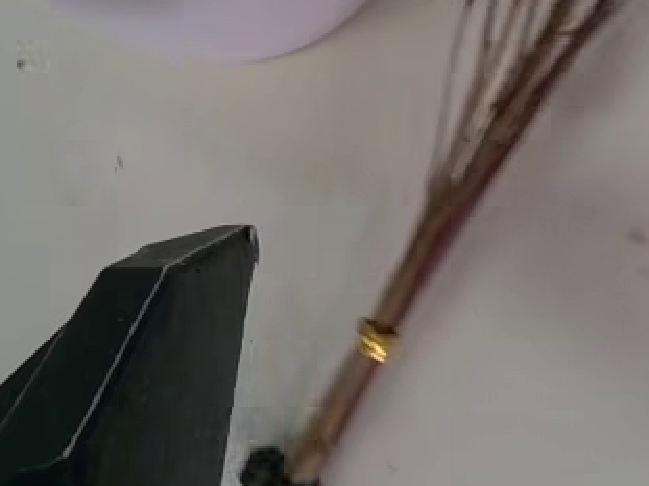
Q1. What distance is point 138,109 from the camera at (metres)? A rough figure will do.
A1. 0.18 metres.

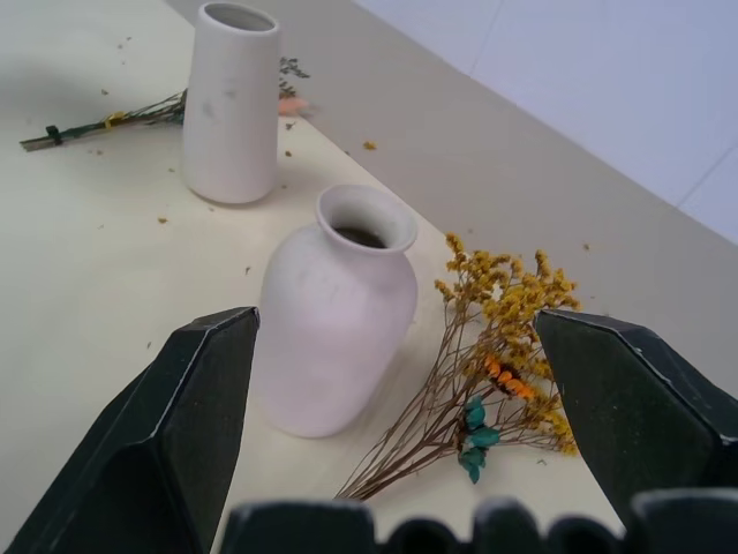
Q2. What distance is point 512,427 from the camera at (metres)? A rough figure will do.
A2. 0.30 metres.

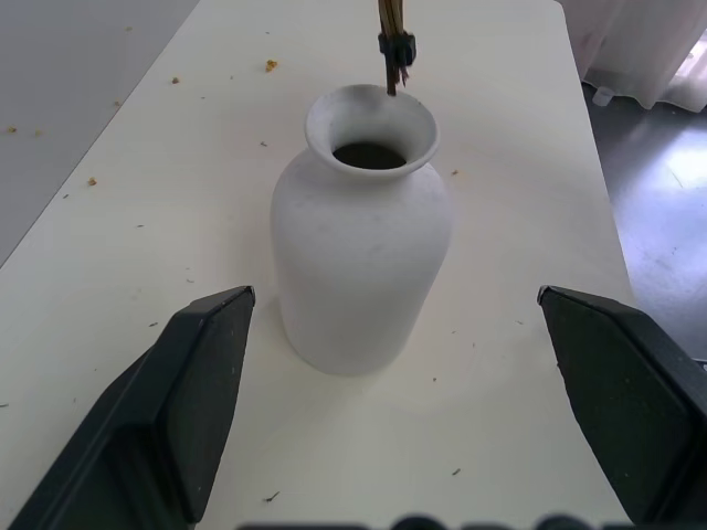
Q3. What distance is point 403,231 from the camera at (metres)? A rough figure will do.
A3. 0.16 metres.

